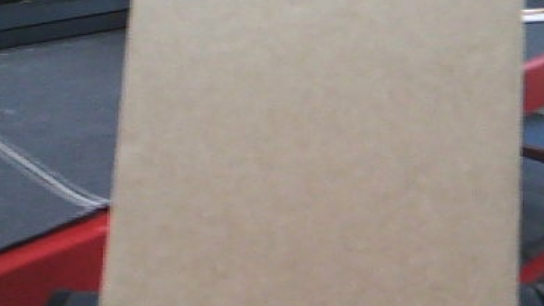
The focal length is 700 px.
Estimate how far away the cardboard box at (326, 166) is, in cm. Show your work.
Actual size ~ 4.9 cm
Endpoints: (116, 161), (519, 172)
Apparent size = sqrt((519 - 116)**2 + (172 - 161)**2) = 403 px
Depth = focal length * actual size / apparent size = 700 * 4.9 / 403 = 8.5 cm
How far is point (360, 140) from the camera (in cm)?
8.4
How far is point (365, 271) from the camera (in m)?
0.082
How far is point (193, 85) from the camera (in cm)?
8.5
